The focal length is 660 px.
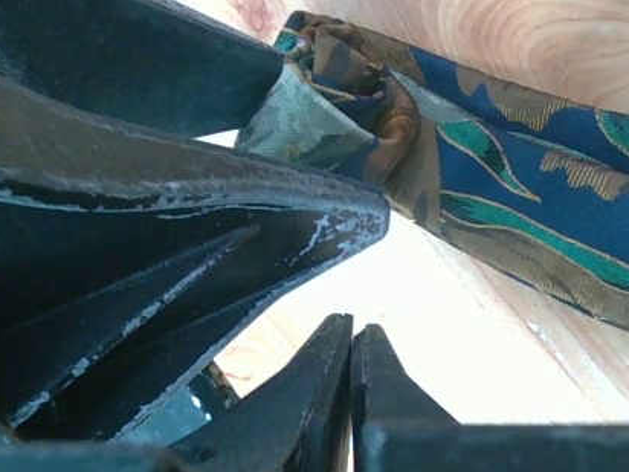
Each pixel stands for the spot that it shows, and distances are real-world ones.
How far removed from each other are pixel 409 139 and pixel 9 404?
0.102 m

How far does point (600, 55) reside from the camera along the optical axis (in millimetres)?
144

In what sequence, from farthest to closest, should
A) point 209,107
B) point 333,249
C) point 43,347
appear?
point 209,107 → point 333,249 → point 43,347

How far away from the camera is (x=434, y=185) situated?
0.164 metres

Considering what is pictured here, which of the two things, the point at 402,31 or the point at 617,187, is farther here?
the point at 402,31

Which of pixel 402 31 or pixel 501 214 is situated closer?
pixel 501 214

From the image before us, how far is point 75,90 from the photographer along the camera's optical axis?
140 millimetres

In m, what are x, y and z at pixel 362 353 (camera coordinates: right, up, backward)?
(0.009, -0.021, -0.116)

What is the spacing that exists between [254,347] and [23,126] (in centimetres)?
17.2

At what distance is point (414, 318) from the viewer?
0.633 ft

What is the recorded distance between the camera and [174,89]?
15.0cm

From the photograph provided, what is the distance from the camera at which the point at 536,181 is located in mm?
147

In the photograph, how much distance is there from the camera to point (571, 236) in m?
0.142

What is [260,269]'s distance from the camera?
128 millimetres

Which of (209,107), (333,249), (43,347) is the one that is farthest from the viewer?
(209,107)

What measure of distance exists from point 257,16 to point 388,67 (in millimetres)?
59

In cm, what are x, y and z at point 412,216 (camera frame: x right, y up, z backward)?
(2.7, 0.5, -17.4)

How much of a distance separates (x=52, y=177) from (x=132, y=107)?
7.4 centimetres

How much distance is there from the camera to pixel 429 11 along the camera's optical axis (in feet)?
0.557

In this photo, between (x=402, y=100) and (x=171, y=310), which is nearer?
(x=171, y=310)

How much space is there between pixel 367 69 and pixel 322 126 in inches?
1.19

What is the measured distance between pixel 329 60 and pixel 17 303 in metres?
0.091

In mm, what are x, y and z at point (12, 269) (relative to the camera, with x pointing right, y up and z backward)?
(-43, -5, -99)
